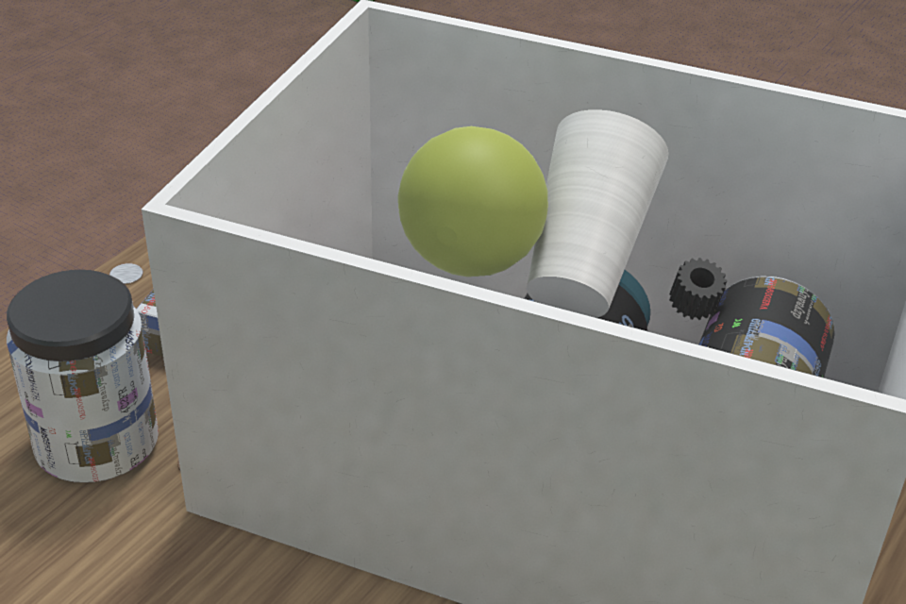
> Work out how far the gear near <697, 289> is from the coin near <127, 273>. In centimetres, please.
About 43.7 cm
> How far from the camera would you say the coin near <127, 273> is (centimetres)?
About 97.0 cm
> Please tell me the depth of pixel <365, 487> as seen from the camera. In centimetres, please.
About 71.1 cm
